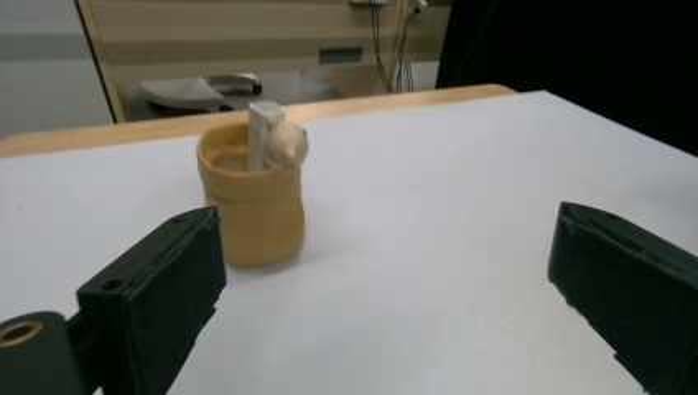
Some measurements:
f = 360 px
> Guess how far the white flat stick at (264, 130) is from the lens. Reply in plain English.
It's roughly 23.4 cm from the lens.
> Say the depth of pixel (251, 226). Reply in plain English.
Pixel (251, 226) sits about 23.7 cm away.
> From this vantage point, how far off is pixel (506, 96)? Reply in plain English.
Its depth is about 61.4 cm.
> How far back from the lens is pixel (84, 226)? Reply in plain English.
Maybe 27.6 cm.
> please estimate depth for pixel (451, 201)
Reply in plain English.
Around 34.9 cm.
